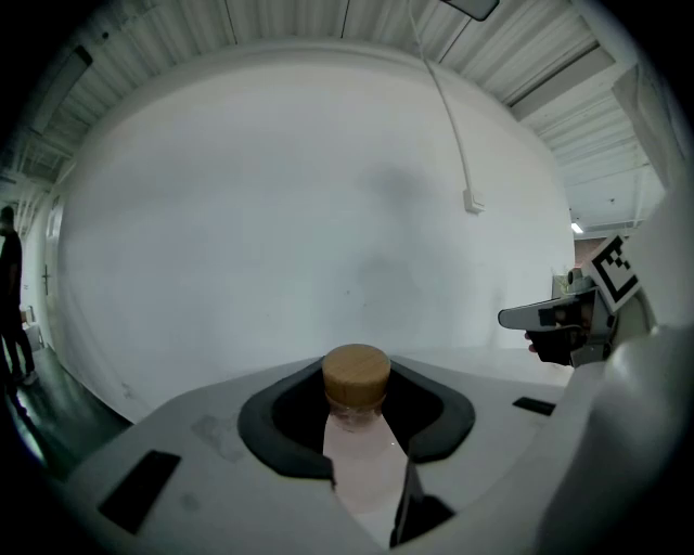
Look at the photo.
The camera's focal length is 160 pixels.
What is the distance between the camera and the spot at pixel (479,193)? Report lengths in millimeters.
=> 507 mm
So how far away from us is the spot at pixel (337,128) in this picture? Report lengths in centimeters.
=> 44.4 cm
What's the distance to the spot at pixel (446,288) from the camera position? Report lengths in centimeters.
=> 52.3 cm
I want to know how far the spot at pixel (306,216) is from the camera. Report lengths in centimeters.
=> 44.4 cm
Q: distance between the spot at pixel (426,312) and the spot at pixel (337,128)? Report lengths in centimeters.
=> 69.9 cm
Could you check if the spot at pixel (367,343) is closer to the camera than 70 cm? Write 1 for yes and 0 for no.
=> 1
